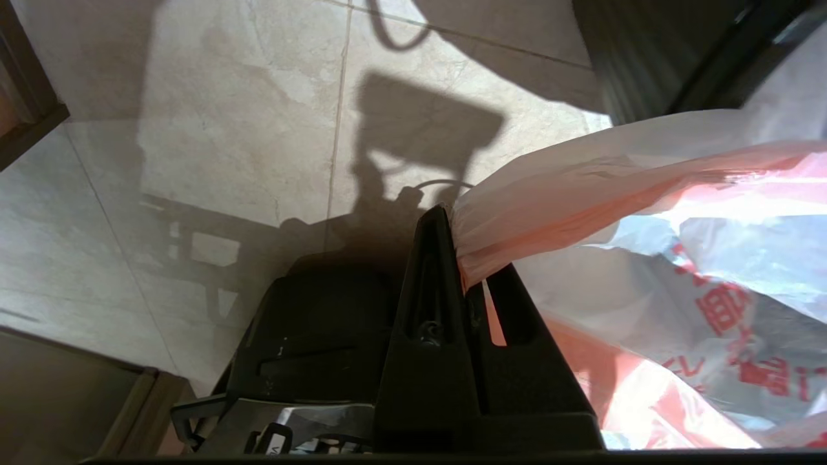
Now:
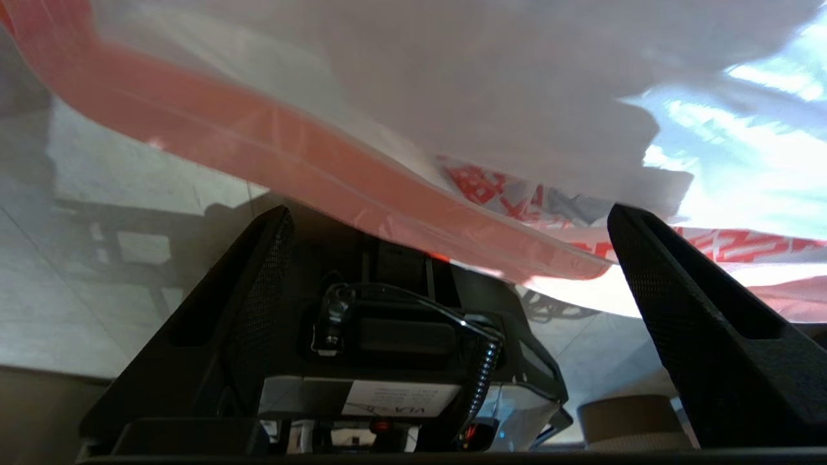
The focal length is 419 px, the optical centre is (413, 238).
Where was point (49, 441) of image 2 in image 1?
[79, 420]
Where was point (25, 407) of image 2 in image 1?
[62, 383]
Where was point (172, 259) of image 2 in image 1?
[236, 264]
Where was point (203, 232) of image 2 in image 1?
[274, 243]
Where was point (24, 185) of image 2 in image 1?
[123, 178]
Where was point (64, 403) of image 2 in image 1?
[97, 385]
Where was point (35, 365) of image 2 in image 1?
[78, 344]
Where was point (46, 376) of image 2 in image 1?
[85, 356]
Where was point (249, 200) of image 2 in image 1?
[326, 219]
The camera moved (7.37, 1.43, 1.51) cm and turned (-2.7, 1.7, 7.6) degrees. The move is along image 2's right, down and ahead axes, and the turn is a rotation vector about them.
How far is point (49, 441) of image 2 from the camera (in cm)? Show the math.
Match in image 1: (79, 420)
Lens distortion: small
With the camera's turn undone = (79, 420) rotated by (2.7, -1.7, -7.6) degrees = (92, 444)
Disparity in x = 92 - 49 = 43 px
Pixels from centre = 92 - 413 = -321 px
Depth = (focal length * move right - pixels from centre * move ahead) / disparity = (419 * 7.37 - (-321) * 1.51) / 43 = (3088.03 - (-484.71)) / 43 = 3572.74 / 43 = 83.1 cm
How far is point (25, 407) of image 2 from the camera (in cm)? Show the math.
Match in image 1: (62, 383)
Lens distortion: small
With the camera's turn undone = (62, 383) rotated by (2.7, -1.7, -7.6) degrees = (68, 411)
Disparity in x = 68 - 25 = 43 px
Pixels from centre = 68 - 413 = -345 px
Depth = (focal length * move right - pixels from centre * move ahead) / disparity = (419 * 7.37 - (-345) * 1.51) / 43 = (3088.03 - (-520.95)) / 43 = 3608.98 / 43 = 83.9 cm
